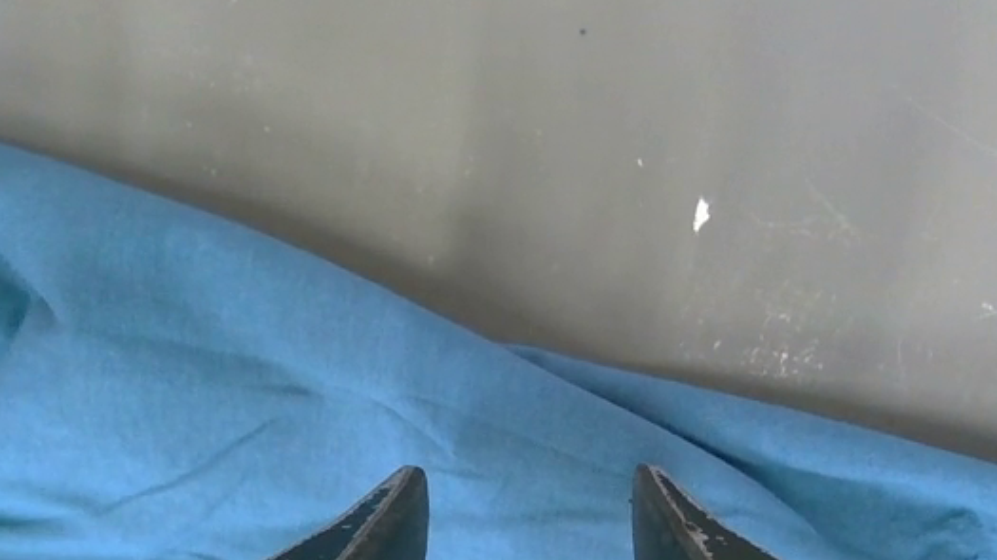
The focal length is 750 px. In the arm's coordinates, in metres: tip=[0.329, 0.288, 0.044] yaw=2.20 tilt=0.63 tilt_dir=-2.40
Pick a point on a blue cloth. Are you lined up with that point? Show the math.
Blue cloth: at (173, 392)
Going straight down, the gripper lands at: (534, 458)
Error right in the picture ≈ -0.076 m
Error up in the picture ≈ 0.015 m
Picture right, in the arm's axes = (cos(yaw), sin(yaw)) = (cos(2.20), sin(2.20)) = (-0.589, 0.808)
Picture up, in the arm's axes = (-sin(yaw), cos(yaw)) = (-0.808, -0.589)
Move = error right · picture right + error up · picture up = -0.076 · (-0.589, 0.808) + 0.015 · (-0.808, -0.589) = (0.033, -0.070) m
Target = tip + move = (0.329, 0.288) + (0.033, -0.070) = (0.362, 0.218) m
Distance to move = √(0.033² + (-0.070)²) = 0.077 m
Lined up (within 0.02 m)? 0.077 ≥ 0.02, so no
